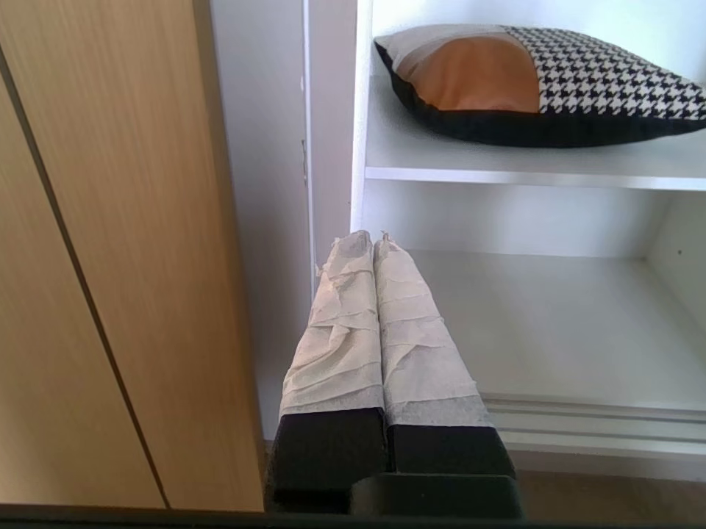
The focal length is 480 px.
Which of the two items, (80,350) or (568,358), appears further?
(568,358)

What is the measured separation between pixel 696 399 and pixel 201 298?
912 millimetres

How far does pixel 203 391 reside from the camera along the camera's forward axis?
513 millimetres

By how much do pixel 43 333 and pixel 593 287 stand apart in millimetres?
1088

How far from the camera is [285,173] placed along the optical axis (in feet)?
1.569

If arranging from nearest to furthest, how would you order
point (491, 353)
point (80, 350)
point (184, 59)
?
1. point (184, 59)
2. point (80, 350)
3. point (491, 353)

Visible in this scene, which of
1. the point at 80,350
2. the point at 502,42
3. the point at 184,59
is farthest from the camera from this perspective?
the point at 502,42

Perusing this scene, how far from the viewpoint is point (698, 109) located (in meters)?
0.608

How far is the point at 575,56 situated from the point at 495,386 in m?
0.547

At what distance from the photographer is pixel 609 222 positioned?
3.902 feet

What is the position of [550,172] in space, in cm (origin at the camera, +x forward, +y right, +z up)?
(60.1, 23.7, 11.1)

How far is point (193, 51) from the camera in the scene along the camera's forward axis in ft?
0.929

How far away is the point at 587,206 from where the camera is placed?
3.819 feet

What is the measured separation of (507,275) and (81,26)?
1.029 m

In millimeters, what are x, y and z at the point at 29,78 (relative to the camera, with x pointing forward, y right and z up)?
(288, -202, 116)

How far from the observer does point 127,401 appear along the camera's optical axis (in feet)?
1.706

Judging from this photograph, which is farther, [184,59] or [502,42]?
[502,42]

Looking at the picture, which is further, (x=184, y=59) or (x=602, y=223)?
(x=602, y=223)

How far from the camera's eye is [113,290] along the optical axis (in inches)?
16.17

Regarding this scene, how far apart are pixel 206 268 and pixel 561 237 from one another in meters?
1.029

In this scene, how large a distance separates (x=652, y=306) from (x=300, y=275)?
889mm

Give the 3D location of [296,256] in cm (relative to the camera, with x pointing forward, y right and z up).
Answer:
(55.2, -6.6, 0.9)

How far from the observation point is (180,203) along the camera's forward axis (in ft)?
1.166
